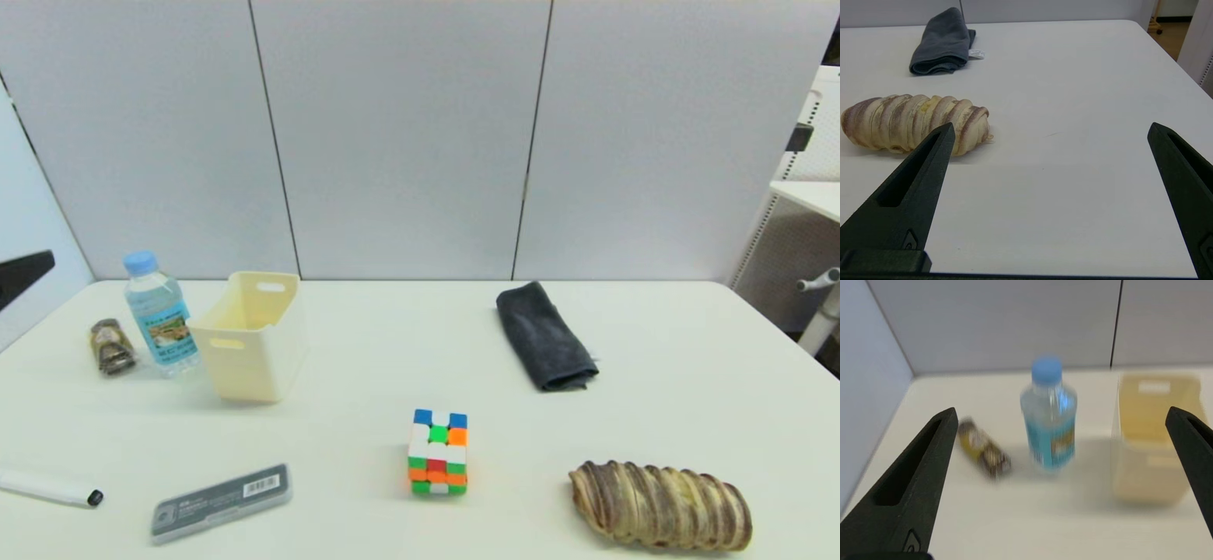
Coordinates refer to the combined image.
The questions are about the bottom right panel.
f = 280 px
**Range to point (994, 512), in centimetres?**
37.7 cm

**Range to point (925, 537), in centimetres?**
8.4 cm

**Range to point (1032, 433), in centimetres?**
34.3 cm

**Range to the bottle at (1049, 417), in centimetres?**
31.6 cm

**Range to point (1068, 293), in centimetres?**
45.3 cm

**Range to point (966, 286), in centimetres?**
45.8 cm

